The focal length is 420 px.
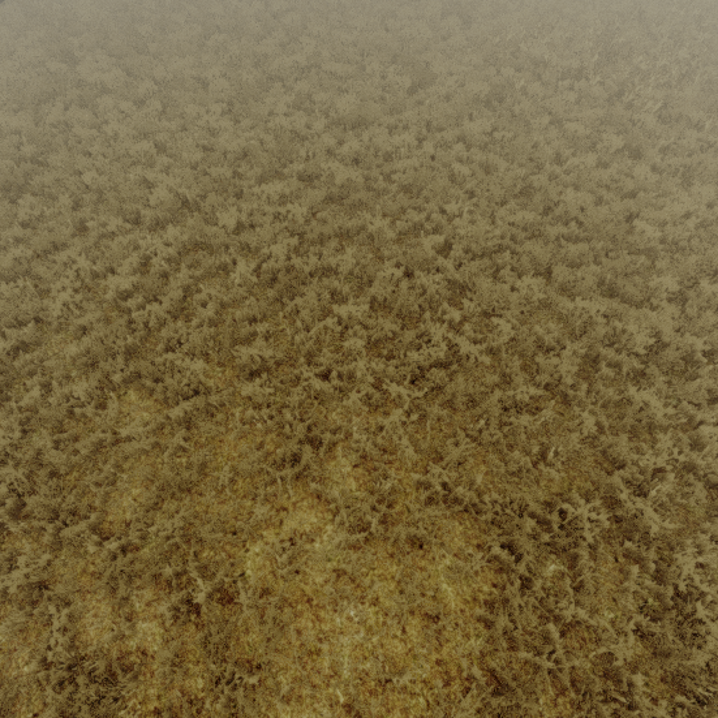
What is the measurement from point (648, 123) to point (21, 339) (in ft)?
50.0

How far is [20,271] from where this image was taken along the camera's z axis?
26.1 ft

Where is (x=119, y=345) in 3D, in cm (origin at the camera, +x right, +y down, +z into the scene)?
(-414, -24, 698)

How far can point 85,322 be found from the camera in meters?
7.18

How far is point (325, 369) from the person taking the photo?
282 inches

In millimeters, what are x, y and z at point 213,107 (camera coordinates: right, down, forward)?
(-4196, -7215, 11355)

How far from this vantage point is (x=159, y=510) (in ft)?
19.2

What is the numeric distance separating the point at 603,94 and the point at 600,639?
1350 cm

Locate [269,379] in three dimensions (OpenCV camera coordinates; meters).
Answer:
(-1.52, 0.33, 6.93)

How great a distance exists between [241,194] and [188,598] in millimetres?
8430

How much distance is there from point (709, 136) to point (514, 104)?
4.89 meters

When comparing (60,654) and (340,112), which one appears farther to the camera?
(340,112)

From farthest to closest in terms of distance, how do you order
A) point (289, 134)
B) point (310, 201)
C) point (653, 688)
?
point (289, 134), point (310, 201), point (653, 688)

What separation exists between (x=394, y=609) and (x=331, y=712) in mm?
1210

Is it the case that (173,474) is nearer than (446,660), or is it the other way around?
(446,660)

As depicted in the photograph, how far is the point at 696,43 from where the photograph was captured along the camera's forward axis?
1394 centimetres

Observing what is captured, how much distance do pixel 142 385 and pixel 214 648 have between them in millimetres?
3923

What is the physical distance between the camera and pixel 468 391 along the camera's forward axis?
6.68 meters

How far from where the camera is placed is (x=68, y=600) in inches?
206

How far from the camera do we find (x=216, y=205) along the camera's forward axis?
887 centimetres

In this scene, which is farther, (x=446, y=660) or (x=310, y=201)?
(x=310, y=201)

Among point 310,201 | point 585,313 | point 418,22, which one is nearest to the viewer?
point 585,313

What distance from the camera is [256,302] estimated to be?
7599mm
